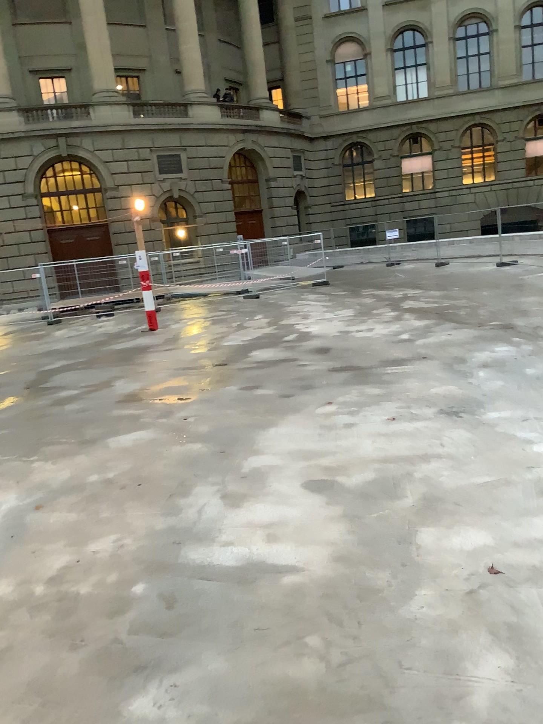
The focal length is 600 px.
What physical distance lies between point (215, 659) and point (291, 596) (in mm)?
542

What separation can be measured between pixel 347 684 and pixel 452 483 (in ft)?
6.19

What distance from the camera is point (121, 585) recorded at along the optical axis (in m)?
3.41

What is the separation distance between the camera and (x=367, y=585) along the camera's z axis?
3.13 metres

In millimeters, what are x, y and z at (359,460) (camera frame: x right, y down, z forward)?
(687, 826, 4633)

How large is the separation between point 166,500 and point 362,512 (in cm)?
145

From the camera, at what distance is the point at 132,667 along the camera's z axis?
109 inches

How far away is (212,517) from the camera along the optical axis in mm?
4062

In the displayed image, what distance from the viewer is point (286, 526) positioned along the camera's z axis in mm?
3830

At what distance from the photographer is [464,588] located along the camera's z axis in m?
2.99

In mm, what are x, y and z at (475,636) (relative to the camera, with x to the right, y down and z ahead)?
(915, 1261, 2680)

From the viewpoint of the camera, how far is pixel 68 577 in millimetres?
3557

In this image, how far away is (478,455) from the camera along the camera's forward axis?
14.6 feet

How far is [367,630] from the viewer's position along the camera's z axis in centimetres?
281

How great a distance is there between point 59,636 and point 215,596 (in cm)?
80

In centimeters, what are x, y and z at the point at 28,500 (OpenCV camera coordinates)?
(-187, 113, 464)
